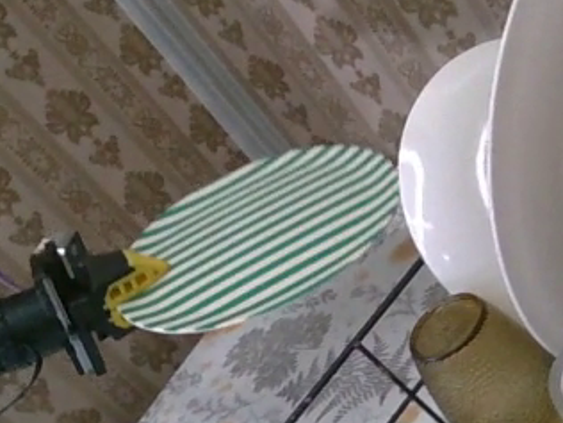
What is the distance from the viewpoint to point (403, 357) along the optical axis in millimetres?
557

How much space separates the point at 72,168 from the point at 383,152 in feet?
1.295

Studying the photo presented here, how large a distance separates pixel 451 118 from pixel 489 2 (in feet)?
1.012

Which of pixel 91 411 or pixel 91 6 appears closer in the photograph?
pixel 91 411

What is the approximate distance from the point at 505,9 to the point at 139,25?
1.593ft

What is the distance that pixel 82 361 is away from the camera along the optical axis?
0.547m

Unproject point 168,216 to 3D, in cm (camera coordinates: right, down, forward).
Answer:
(-10.5, 0.6, 65.4)

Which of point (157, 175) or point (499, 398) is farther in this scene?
point (157, 175)

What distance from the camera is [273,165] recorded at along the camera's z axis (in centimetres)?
66.5

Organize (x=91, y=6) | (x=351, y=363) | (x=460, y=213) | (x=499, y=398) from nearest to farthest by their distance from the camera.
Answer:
(x=499, y=398) → (x=460, y=213) → (x=351, y=363) → (x=91, y=6)

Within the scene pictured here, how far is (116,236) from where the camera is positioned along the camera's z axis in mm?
893

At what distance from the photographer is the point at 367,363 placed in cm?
58.3

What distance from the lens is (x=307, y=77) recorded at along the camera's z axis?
904mm

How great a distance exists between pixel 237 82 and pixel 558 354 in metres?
0.743

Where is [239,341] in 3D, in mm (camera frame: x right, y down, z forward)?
(-47, 147, 776)

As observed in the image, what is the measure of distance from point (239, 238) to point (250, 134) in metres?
0.451

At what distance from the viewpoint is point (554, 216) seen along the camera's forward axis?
0.972 ft

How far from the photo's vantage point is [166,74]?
0.966 meters

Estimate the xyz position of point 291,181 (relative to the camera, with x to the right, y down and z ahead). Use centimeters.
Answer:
(0.9, -2.6, 62.5)

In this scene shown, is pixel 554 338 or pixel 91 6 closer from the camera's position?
pixel 554 338

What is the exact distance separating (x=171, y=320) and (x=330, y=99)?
476mm

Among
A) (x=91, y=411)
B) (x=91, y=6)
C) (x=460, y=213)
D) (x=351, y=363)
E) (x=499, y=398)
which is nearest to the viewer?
(x=499, y=398)

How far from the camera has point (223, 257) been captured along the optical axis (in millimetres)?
559
